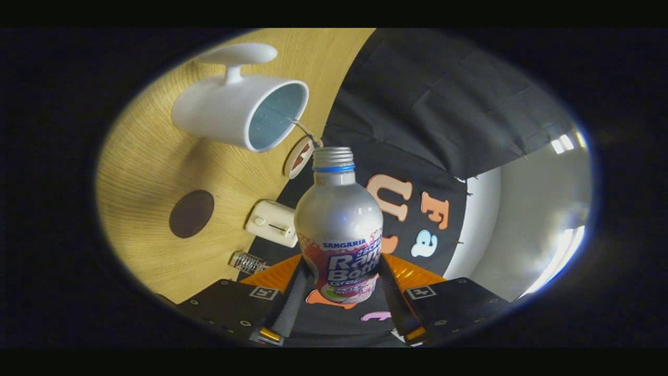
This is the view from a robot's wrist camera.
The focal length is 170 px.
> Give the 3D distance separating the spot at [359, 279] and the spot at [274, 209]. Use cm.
About 37.4cm.
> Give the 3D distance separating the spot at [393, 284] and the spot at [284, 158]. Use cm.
About 43.7cm.
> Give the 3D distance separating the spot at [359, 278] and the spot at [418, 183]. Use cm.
About 90.4cm.
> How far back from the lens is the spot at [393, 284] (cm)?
About 9.2cm.
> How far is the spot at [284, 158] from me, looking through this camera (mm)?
About 444mm.
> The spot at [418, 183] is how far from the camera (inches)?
About 35.3in.
